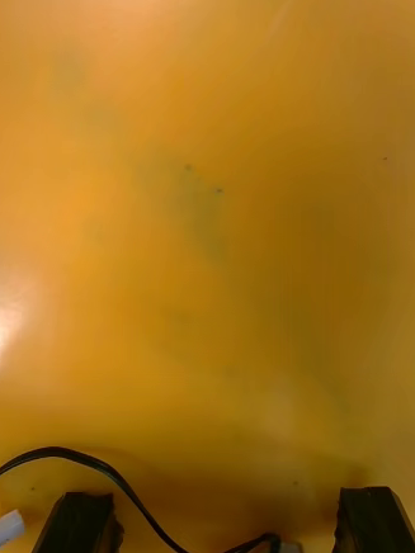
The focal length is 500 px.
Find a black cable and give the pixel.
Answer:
(86, 461)

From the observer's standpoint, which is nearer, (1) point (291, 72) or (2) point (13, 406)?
(1) point (291, 72)

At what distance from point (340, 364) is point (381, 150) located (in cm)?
3.7

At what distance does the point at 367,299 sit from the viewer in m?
0.08

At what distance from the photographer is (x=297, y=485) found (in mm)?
99

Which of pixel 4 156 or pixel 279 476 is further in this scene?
pixel 279 476

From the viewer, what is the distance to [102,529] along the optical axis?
0.292ft

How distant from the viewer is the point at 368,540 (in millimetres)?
83

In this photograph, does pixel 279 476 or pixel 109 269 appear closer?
pixel 109 269

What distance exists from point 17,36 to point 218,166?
0.099 feet

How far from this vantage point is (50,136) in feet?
0.23

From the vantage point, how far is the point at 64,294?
79mm

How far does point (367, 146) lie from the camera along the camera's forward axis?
0.226 ft

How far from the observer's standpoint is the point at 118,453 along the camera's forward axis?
9.5 cm

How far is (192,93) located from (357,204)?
2.9 cm

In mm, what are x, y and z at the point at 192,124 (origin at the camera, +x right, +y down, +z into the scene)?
(-2, -21, 68)

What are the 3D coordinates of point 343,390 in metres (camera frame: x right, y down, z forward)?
(0.024, 0.020, 0.088)
